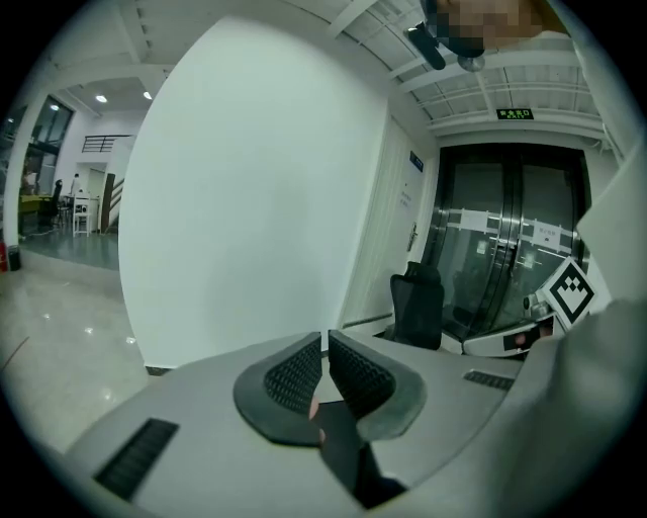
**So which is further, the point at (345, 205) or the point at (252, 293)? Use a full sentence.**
Of the two, the point at (345, 205) and the point at (252, 293), the farther is the point at (345, 205).

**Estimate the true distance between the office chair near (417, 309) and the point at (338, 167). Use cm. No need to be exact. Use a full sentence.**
The point at (338, 167) lies at a distance from the office chair near (417, 309) of about 116 centimeters.

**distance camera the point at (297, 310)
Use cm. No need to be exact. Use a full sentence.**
The z-distance from the camera to the point at (297, 310) is 101 centimeters.

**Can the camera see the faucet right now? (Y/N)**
N

